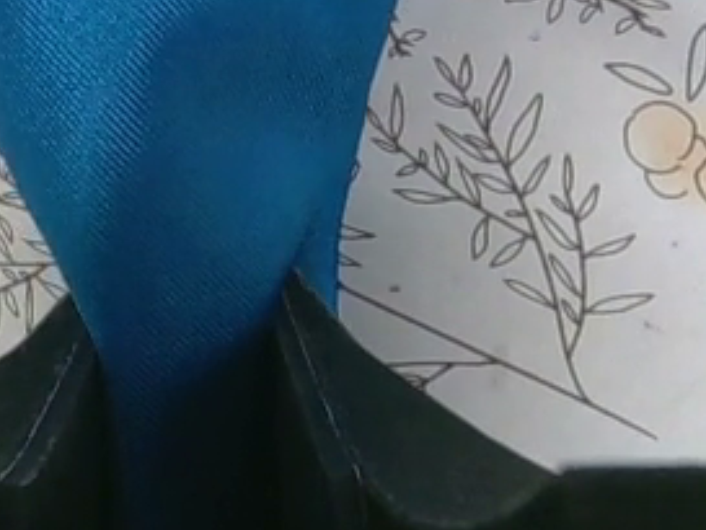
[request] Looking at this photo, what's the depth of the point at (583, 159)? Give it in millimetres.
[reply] That's 142 mm.
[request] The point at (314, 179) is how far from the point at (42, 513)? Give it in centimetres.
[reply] 5.9 cm
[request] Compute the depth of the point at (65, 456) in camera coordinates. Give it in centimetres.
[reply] The point at (65, 456) sits about 8.3 cm away.
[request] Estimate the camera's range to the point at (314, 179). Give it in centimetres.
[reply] Depth: 12.1 cm.
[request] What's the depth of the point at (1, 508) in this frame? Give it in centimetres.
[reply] That's 6.1 cm.
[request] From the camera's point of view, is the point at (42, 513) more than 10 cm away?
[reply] no
